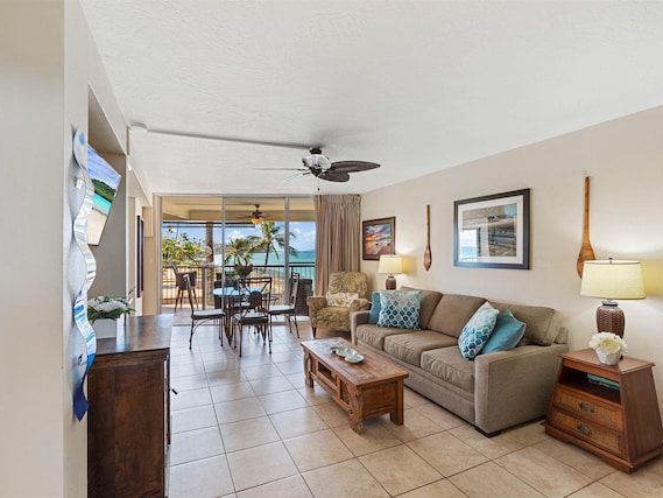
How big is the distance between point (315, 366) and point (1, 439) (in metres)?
2.48

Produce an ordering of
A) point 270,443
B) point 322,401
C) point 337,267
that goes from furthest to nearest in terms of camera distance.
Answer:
point 337,267, point 322,401, point 270,443

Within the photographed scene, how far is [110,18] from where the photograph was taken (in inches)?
55.2

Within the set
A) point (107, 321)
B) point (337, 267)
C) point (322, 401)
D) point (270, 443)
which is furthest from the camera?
point (337, 267)

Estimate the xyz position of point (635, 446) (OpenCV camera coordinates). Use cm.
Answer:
(194, 126, 218)

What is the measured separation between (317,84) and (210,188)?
13.1 feet

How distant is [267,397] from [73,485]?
77.7 inches

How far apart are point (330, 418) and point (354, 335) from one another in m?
1.57

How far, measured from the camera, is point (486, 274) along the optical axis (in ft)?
12.2

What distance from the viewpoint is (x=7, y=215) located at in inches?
41.0

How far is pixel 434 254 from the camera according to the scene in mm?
4476

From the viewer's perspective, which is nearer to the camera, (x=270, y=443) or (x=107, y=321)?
(x=107, y=321)

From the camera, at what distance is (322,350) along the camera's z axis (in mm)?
3266

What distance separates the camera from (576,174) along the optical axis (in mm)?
2923

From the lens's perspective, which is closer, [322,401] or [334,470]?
[334,470]

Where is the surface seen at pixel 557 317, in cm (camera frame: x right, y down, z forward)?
(200, 61, 300)

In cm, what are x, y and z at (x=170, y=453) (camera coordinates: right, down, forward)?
(-111, 140, 224)

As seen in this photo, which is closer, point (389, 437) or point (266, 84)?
point (266, 84)

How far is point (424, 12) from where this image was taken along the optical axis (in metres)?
1.42

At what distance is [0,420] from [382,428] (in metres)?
2.34

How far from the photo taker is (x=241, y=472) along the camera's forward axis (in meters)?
2.06

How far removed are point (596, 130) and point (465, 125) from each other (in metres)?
1.06

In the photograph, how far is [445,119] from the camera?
8.72ft
